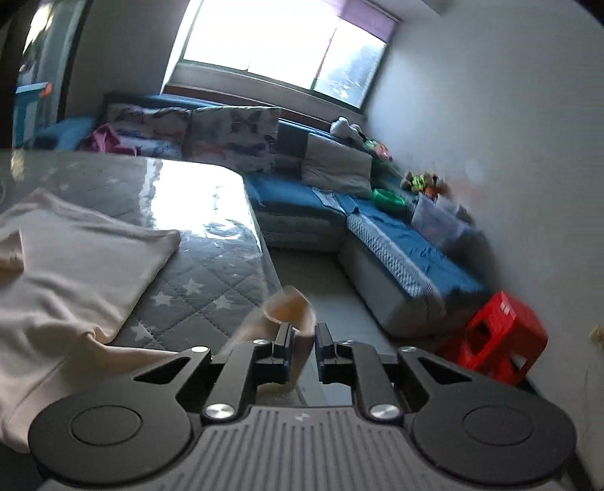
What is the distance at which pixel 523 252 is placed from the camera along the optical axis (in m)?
1.33

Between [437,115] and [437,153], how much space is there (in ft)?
1.11

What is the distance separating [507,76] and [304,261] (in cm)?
201.3

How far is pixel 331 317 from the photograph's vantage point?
1.41 meters

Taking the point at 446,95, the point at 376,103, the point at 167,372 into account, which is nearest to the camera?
the point at 167,372

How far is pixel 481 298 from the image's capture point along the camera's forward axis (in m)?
1.39

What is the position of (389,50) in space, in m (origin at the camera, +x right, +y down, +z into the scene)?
(0.916, -2.225, 2.197)

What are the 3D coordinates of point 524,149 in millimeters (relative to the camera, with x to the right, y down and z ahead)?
(1410, -724, 1252)

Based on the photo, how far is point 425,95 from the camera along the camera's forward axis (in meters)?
1.91

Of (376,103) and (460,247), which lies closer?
(460,247)

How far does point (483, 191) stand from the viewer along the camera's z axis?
5.144 ft

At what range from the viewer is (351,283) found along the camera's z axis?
5.750ft

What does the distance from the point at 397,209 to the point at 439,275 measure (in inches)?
28.99

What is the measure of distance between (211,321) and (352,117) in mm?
2968

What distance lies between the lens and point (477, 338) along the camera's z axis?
118.6 centimetres

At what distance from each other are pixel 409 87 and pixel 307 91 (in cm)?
100.9

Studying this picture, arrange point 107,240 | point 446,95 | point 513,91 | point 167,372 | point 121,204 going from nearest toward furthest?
point 167,372, point 107,240, point 121,204, point 513,91, point 446,95

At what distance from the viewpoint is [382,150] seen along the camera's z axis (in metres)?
2.24

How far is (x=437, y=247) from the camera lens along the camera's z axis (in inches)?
66.46

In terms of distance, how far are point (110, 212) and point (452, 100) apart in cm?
231.0

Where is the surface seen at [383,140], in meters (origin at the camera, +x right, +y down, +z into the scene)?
(0.776, -1.168, 2.409)

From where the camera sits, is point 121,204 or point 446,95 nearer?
point 121,204

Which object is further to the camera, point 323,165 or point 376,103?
point 376,103
